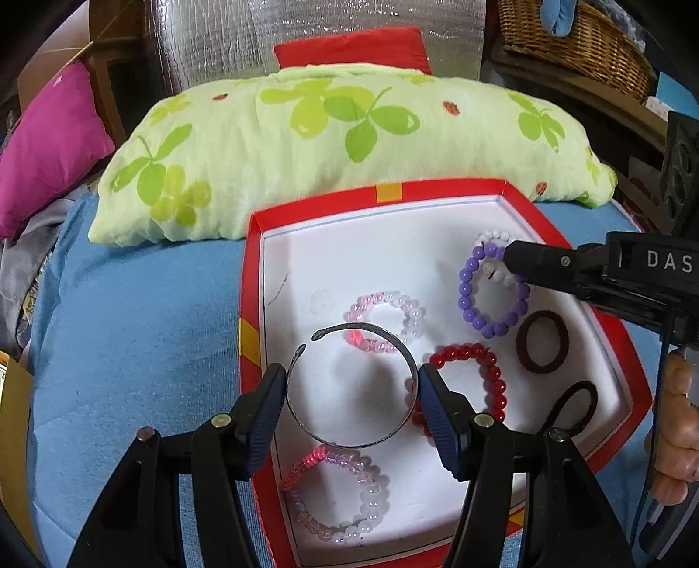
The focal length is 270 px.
Input: Which one's nearer, point <365, 219> or point <523, 244>?
Output: point <523, 244>
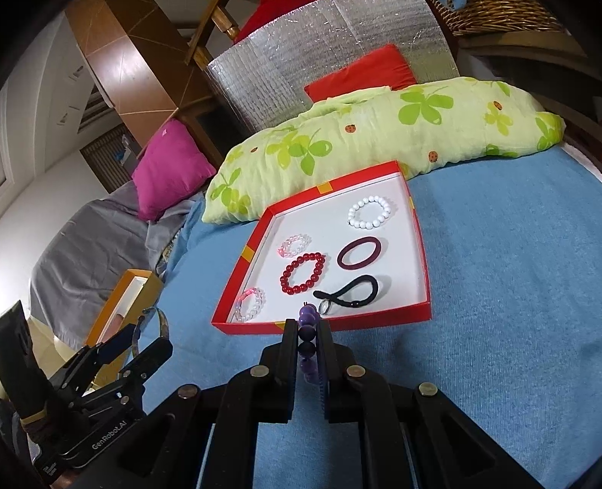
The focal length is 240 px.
Input: Which one's nearer, point <124, 265> or point <217, 338>?
Output: point <217, 338>
